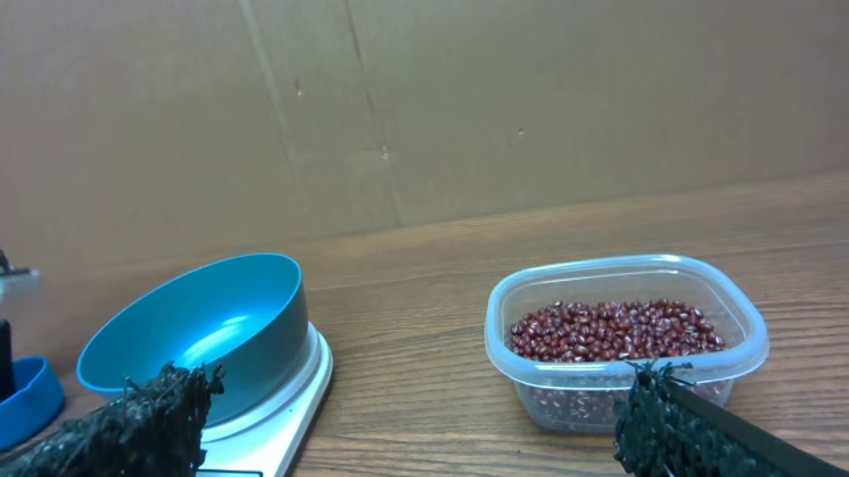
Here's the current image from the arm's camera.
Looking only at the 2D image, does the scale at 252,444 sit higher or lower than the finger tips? lower
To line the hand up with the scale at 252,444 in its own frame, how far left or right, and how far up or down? left: 12.1 cm, down: 19.0 cm
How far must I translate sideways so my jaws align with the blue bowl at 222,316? left: 19.2 cm
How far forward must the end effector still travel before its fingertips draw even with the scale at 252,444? about 14.3 cm
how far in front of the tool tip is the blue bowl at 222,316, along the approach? about 26.9 cm
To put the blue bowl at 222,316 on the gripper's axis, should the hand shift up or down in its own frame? down
